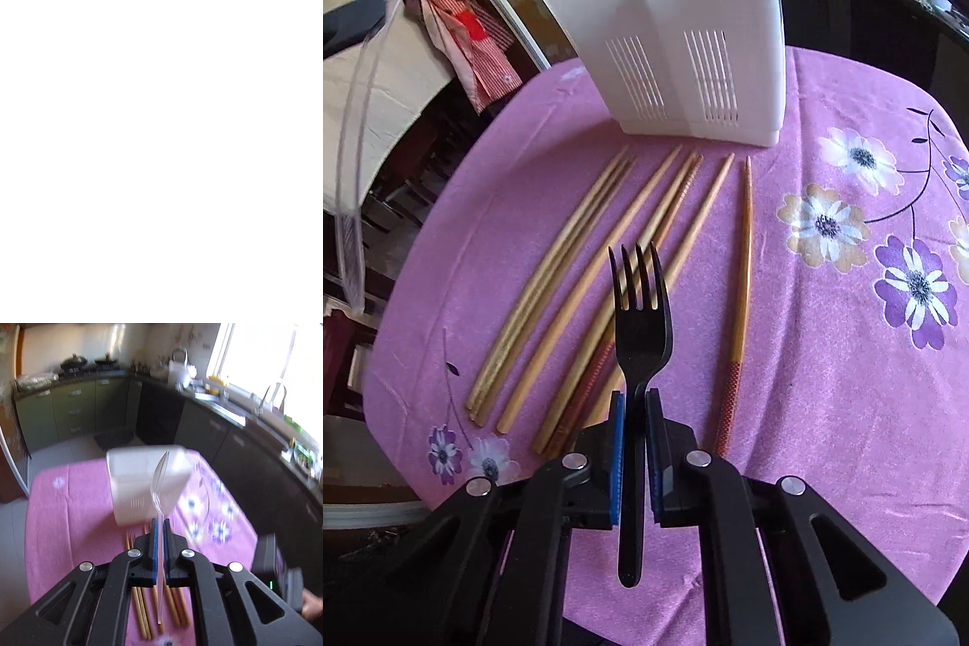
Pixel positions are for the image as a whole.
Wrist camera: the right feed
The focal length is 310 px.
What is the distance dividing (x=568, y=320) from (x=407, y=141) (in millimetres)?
1802

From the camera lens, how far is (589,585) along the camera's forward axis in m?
0.132

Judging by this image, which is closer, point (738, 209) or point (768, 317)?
point (768, 317)

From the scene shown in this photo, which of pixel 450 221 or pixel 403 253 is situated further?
pixel 403 253

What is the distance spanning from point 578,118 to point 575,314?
222 millimetres

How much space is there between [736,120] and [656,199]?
0.084 meters

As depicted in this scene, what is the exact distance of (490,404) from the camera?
0.612 feet

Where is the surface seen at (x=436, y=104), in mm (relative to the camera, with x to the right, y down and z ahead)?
(-1280, -1390, 1197)

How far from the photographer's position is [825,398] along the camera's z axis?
135mm

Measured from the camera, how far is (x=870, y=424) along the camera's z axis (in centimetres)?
12.2

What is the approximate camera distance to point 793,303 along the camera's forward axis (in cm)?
15.4

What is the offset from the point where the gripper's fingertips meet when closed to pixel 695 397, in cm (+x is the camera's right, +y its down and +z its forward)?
(3.1, 0.0, 2.6)

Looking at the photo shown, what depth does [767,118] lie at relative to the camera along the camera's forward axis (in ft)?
0.525

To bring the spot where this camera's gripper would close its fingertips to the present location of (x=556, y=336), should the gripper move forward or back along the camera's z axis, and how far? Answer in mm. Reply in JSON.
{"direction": "forward", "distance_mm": 58}

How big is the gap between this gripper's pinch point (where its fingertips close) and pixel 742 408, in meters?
0.058

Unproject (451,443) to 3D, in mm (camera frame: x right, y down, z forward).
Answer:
(-149, 93, 189)

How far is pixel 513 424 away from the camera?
178 mm

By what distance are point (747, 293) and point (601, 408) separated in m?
0.102

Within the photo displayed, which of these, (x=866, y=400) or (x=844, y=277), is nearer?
(x=866, y=400)

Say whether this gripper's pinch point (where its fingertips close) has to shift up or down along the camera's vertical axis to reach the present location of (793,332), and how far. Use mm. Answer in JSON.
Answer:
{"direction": "up", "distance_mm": 34}

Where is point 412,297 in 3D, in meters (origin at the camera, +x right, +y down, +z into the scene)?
(-0.246, -0.028, 0.255)

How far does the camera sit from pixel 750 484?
0.237 feet

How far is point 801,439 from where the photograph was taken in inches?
5.18

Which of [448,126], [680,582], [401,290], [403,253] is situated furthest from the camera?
[403,253]

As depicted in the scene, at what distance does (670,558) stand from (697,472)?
0.105 m

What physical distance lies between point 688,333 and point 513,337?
0.119m

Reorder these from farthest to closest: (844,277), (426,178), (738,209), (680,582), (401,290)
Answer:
(426,178) > (401,290) > (738,209) > (844,277) > (680,582)
